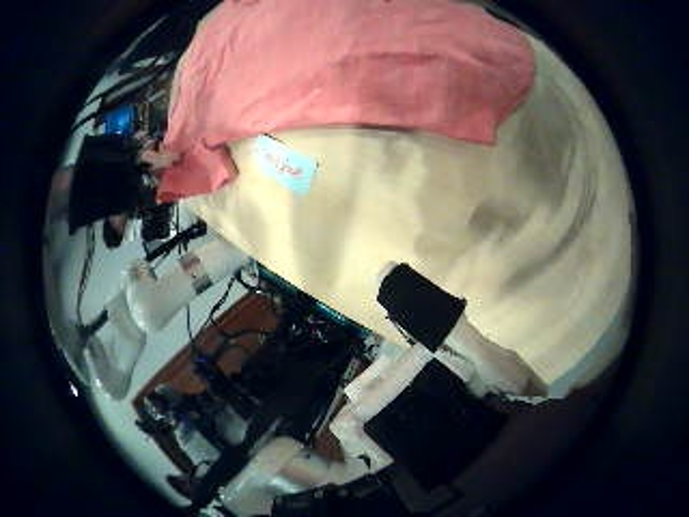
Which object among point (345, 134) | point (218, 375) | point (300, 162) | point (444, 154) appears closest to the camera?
point (444, 154)

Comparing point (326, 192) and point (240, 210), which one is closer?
point (326, 192)

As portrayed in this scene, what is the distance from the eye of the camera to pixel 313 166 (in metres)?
0.145

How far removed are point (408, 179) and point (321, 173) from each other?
0.079 meters

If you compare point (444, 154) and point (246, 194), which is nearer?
point (444, 154)

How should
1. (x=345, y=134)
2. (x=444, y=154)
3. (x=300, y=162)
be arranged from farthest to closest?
(x=300, y=162) > (x=345, y=134) > (x=444, y=154)

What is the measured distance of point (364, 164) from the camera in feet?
0.403

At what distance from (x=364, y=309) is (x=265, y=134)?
0.819 ft

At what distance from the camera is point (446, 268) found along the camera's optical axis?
13.1cm

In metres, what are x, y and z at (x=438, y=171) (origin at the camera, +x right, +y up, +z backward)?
(0.072, 0.061, -0.099)

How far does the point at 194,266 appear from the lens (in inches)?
10.85

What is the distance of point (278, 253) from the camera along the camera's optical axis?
24.4 centimetres

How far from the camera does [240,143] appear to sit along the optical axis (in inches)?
6.73

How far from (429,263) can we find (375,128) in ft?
0.408

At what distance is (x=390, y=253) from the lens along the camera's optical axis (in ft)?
0.500

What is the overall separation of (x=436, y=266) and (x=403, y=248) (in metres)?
0.034

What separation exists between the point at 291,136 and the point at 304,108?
0.042 metres

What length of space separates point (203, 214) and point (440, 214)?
498 mm

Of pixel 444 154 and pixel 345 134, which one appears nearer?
pixel 444 154

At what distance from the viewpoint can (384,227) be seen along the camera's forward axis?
143mm

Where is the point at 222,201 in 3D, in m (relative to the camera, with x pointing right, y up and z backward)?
(-0.222, 0.100, -0.259)

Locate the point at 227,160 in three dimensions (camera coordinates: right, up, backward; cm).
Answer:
(-16.2, 13.5, -18.3)

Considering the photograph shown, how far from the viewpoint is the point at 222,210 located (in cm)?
27.3
